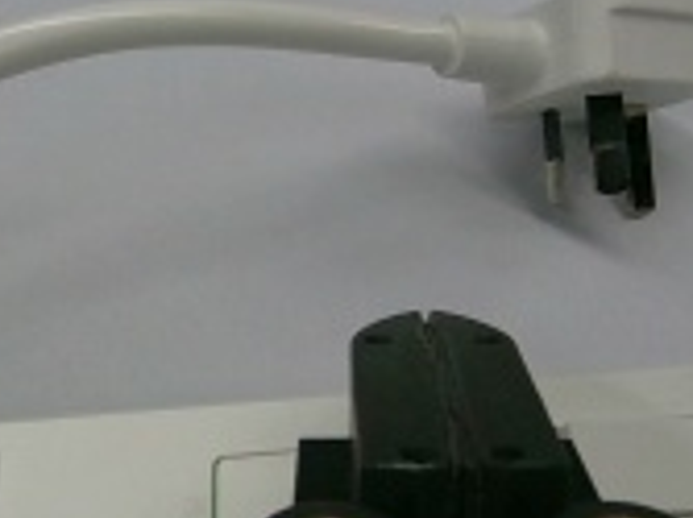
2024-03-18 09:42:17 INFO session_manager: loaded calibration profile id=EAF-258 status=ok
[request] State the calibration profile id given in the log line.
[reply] EAF-258
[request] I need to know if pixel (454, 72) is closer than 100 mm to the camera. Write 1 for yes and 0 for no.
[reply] 0
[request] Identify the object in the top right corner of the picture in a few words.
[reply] A white electrical plug
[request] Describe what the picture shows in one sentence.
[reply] A black gripper points toward a pale grey surface, with a white plug on a thick white cable at the top right and a white object along the bottom.
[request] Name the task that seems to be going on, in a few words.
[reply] Probably plugging in or unplugging a plug
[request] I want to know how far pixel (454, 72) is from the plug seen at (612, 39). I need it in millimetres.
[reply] 26 mm
